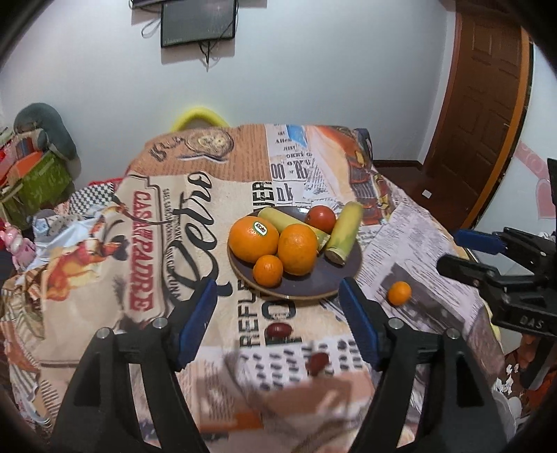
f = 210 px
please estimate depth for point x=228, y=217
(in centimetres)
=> 36.7
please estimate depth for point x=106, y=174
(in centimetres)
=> 106.3
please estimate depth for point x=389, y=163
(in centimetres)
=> 180.6
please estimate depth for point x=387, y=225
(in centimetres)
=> 36.4
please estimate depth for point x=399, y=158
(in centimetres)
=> 180.9
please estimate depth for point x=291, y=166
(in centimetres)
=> 49.6
